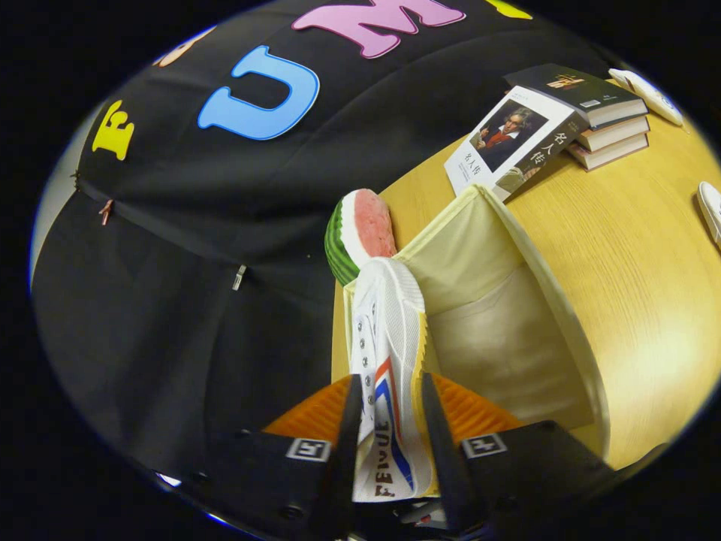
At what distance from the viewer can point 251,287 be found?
0.948m

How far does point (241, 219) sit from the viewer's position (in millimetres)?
821

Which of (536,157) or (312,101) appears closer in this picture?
(536,157)

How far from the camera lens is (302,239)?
0.914m

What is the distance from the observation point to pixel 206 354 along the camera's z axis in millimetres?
726

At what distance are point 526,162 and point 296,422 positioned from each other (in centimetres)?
39.1

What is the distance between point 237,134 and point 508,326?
84.6 cm

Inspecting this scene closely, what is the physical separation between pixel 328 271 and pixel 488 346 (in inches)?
32.03

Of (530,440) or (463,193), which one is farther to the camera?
(463,193)

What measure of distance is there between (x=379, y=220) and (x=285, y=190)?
411mm

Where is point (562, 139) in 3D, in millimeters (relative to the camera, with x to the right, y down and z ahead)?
(255, -208, 194)

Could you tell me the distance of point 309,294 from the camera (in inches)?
41.63

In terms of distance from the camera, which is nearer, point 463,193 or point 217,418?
point 463,193

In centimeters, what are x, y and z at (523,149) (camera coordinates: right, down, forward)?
(21.6, -19.9, 24.6)

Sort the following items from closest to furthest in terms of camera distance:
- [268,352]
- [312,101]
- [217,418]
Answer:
[312,101]
[217,418]
[268,352]

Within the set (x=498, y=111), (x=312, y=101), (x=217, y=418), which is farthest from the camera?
(x=217, y=418)

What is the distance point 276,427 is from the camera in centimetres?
8.1

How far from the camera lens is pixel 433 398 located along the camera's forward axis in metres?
0.101

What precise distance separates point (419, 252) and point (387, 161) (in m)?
0.559

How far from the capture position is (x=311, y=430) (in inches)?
3.14

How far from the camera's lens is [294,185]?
0.728 meters

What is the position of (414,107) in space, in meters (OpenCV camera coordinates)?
(0.125, -0.509, 0.512)

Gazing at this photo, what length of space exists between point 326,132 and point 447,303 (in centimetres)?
61.2
